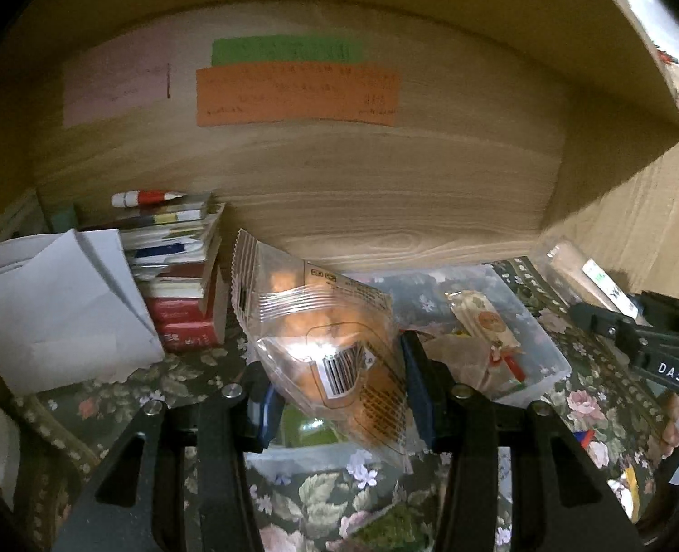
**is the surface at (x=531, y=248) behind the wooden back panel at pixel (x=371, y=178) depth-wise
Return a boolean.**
True

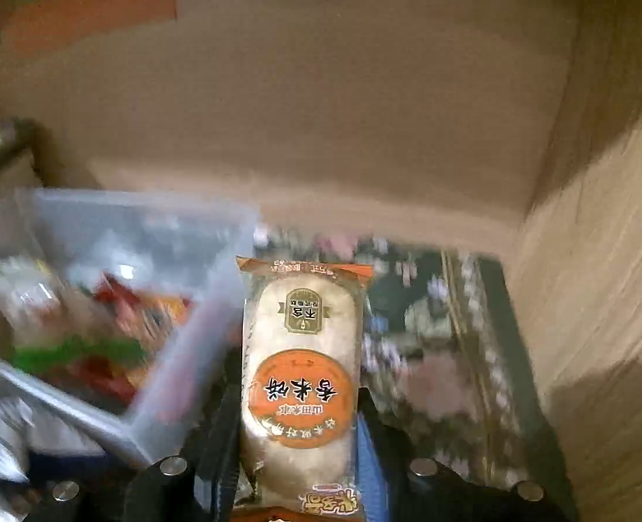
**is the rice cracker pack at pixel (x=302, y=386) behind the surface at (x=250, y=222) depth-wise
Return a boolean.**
False

